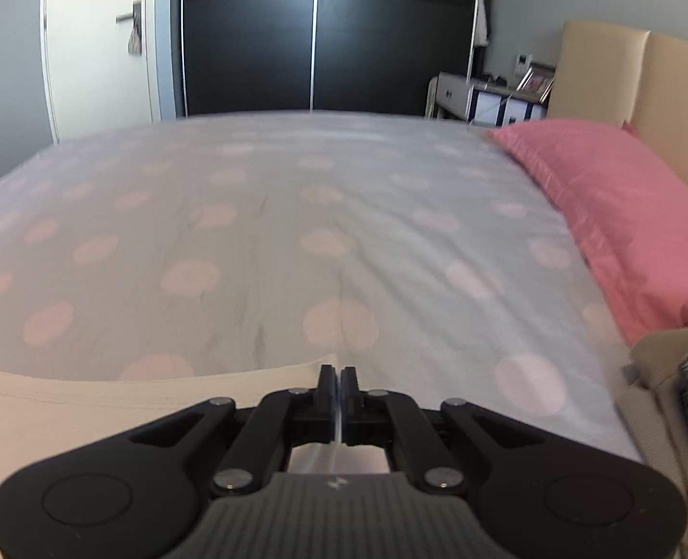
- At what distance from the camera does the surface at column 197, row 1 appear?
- 1450 millimeters
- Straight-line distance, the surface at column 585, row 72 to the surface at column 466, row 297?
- 1124 millimeters
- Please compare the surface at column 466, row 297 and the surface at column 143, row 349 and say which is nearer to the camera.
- The surface at column 143, row 349
